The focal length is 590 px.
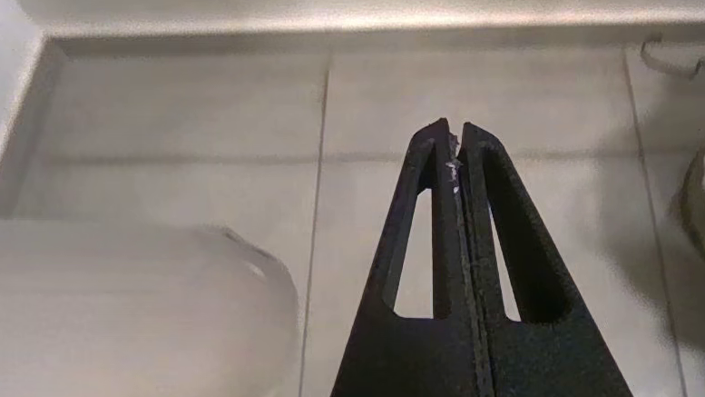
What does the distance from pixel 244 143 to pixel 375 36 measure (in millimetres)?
324

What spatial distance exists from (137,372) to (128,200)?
0.806m

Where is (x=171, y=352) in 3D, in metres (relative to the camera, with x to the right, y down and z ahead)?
(-0.113, 0.097, 0.392)

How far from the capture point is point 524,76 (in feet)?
3.630

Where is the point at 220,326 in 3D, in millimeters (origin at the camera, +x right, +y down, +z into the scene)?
(-88, 86, 416)

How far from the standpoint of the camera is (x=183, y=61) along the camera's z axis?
4.037ft

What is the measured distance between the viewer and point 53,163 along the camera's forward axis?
1.180m

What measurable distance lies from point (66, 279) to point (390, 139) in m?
0.768

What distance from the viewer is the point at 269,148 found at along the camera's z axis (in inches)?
44.41

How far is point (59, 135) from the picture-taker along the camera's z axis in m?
1.205

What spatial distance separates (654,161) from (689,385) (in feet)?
1.240

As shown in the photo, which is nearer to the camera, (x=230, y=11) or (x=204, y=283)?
(x=204, y=283)

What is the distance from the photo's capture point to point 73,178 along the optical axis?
1160 millimetres

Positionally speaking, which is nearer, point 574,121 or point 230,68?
point 574,121

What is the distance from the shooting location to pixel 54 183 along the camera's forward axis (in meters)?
1.160

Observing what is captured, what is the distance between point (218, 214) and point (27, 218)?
0.362 metres

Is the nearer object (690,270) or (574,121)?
(690,270)

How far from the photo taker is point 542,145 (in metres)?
1.051

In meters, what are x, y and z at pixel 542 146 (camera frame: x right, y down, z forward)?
(0.348, -0.096, 1.050)

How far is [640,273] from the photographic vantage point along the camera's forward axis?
941 mm

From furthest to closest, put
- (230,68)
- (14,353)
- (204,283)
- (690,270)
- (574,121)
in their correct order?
1. (230,68)
2. (574,121)
3. (690,270)
4. (204,283)
5. (14,353)

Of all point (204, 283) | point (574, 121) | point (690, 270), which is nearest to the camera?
point (204, 283)

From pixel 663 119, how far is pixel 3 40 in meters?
1.227
